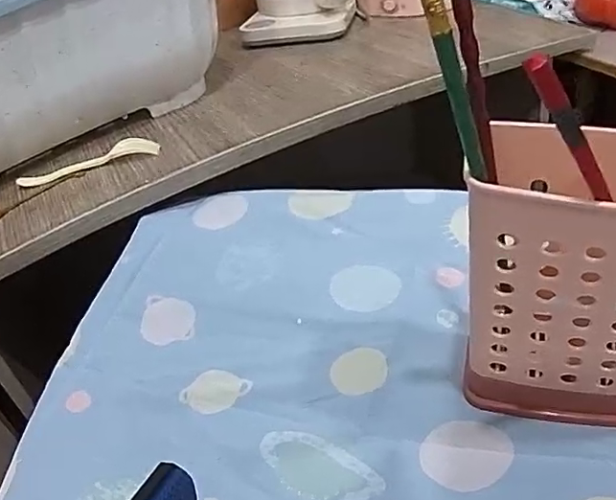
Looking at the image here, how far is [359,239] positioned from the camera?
1.436 ft

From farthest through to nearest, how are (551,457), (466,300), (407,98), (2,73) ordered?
1. (407,98)
2. (2,73)
3. (466,300)
4. (551,457)

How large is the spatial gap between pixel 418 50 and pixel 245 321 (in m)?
0.41

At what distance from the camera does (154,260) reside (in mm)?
457

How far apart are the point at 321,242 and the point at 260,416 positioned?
0.15m

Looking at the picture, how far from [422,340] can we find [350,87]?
314mm

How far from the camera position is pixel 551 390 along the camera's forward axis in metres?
0.29

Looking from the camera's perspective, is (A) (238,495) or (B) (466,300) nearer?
(A) (238,495)

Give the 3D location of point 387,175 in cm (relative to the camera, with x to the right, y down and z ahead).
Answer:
(14.4, -13.7, 107.5)

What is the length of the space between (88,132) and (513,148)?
0.47 m

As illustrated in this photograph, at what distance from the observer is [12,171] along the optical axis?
55.2 cm

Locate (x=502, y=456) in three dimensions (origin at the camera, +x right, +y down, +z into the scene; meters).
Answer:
(0.100, 0.109, 0.284)

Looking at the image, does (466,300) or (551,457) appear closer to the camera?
(551,457)

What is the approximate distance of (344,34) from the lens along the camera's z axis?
0.73m

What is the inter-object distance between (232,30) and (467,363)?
0.68 m

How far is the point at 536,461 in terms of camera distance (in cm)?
27.7

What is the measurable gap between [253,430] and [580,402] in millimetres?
184

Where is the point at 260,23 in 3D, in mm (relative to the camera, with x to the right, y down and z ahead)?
(-72, -299, 742)

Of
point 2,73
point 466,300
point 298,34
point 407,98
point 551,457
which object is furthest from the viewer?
point 298,34

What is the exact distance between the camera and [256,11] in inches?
33.35

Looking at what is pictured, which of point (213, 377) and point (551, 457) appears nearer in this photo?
point (551, 457)

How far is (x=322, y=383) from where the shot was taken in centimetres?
34.5

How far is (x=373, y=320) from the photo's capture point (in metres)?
0.38
